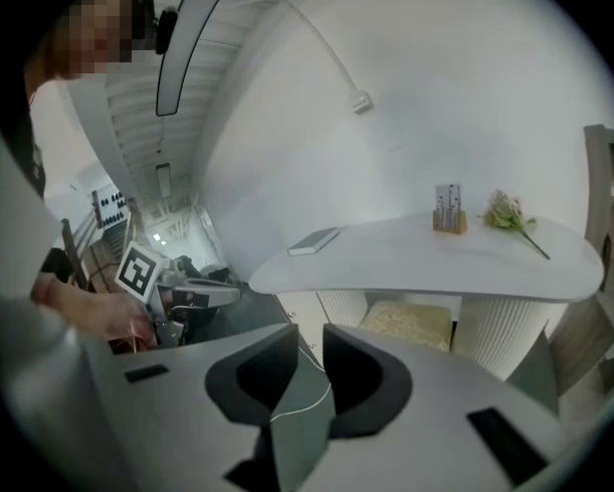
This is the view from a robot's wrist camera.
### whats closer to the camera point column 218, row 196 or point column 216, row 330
point column 216, row 330

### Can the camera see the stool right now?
yes

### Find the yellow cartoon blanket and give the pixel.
yellow cartoon blanket not found

